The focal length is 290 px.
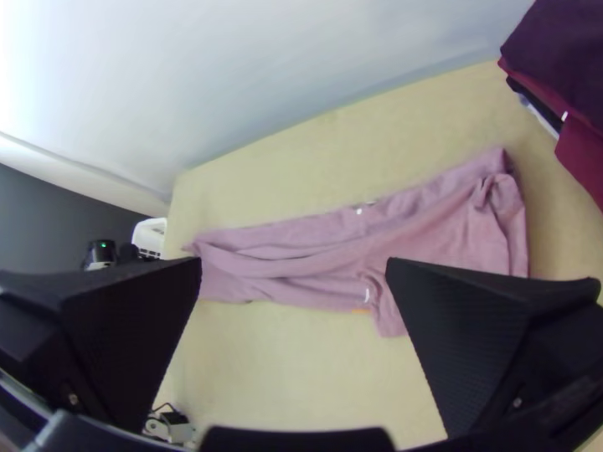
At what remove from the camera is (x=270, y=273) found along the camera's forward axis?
1.477ft

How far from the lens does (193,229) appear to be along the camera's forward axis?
26.67 inches

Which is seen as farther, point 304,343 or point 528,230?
point 304,343

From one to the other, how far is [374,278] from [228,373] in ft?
1.109

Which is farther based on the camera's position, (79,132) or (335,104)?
(79,132)

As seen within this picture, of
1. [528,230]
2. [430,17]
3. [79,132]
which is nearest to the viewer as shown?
[528,230]

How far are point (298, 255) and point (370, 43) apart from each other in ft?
1.092

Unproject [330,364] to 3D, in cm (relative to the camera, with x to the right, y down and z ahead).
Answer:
(3.7, 18.1, 34.2)

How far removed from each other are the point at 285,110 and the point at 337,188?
0.793 feet

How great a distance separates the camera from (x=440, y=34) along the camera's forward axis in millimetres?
304

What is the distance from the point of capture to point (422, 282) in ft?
0.270

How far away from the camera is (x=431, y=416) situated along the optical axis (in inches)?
9.35

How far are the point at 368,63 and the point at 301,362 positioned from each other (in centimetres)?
45.8

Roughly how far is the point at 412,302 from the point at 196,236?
63.1 centimetres

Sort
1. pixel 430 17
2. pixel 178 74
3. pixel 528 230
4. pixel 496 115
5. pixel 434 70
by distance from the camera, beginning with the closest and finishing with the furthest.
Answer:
1. pixel 528 230
2. pixel 496 115
3. pixel 430 17
4. pixel 434 70
5. pixel 178 74

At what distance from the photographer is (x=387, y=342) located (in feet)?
0.982

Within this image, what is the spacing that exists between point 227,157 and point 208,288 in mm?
299

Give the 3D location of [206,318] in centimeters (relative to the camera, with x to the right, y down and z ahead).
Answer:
(-19.5, 19.7, 55.6)

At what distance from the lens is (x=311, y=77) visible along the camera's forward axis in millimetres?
441

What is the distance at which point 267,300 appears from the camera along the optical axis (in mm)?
443

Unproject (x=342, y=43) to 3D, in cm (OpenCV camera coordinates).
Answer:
(6.2, -26.6, 35.7)

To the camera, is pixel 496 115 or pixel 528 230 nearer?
pixel 528 230

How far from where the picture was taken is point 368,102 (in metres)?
0.392
